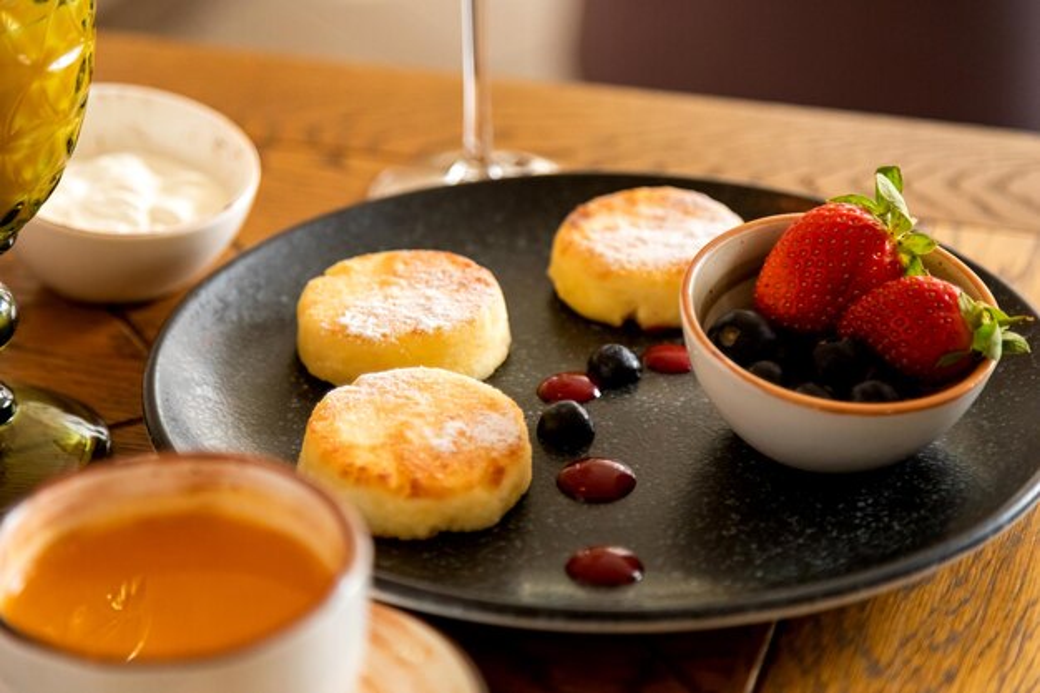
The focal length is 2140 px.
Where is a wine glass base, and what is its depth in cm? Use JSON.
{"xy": [457, 172], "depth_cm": 84.1}
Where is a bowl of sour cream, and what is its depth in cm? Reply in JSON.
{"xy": [142, 198], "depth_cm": 73.0}
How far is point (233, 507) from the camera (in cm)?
48.8
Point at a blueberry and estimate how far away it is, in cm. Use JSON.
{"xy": [743, 336], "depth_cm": 60.7}
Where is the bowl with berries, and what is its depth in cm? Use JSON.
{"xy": [841, 333], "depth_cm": 60.9}
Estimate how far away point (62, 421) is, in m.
0.646
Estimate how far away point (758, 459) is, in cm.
61.0
